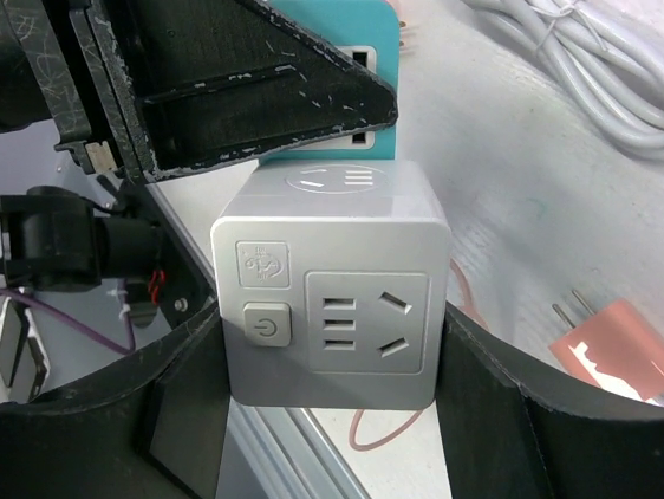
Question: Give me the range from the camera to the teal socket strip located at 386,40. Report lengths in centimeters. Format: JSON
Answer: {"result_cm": 15.2}

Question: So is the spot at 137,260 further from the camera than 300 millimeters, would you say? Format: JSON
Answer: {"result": true}

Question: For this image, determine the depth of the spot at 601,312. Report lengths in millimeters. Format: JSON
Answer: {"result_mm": 214}

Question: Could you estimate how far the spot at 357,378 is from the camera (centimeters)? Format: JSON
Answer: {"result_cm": 12.5}

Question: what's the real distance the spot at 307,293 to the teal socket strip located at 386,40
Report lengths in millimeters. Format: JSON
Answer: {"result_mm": 90}

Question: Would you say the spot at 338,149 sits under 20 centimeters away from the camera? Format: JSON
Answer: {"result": true}

